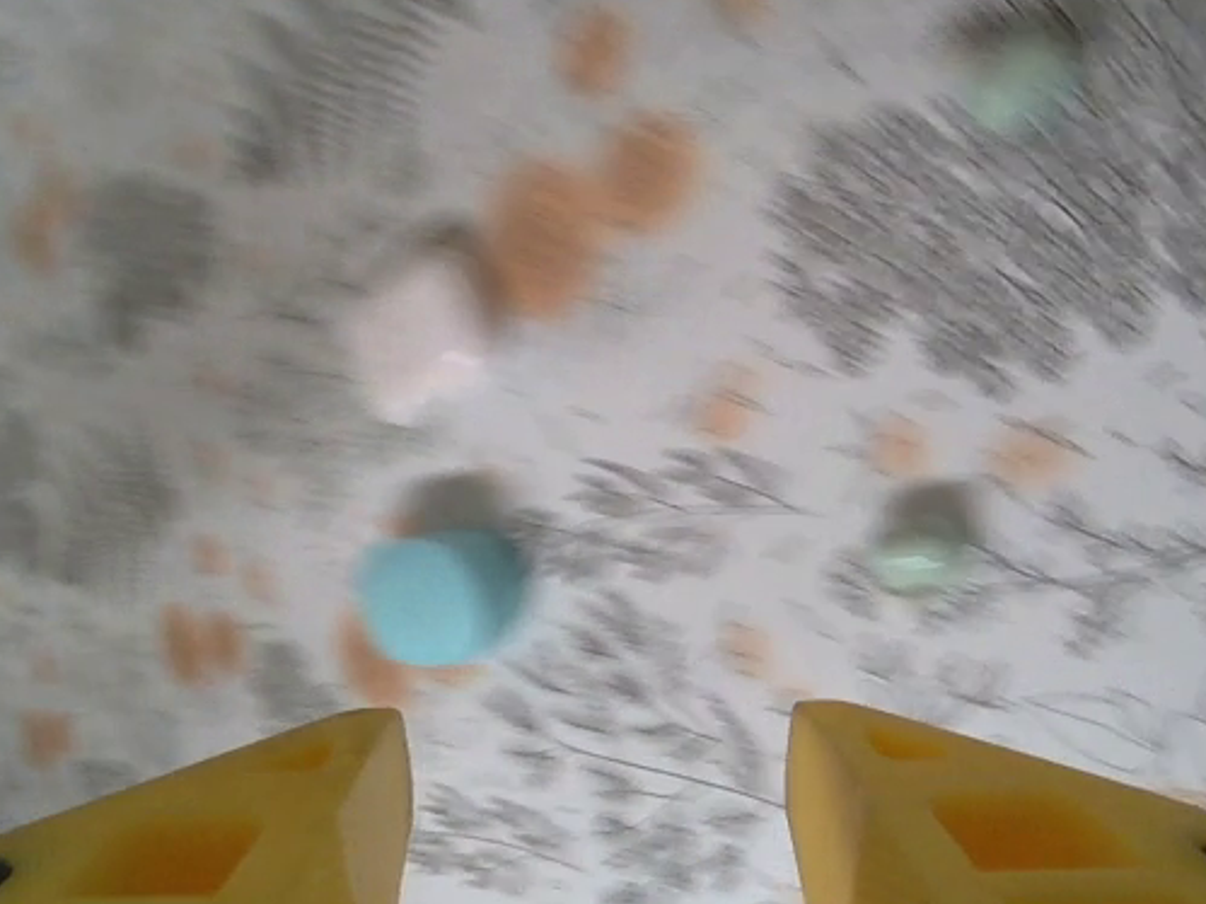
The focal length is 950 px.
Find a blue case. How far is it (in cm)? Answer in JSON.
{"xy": [443, 595], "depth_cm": 28.3}
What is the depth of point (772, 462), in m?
0.24
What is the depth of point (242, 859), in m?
0.07
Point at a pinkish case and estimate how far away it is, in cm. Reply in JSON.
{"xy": [416, 339], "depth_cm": 28.6}
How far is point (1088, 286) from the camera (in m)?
0.19
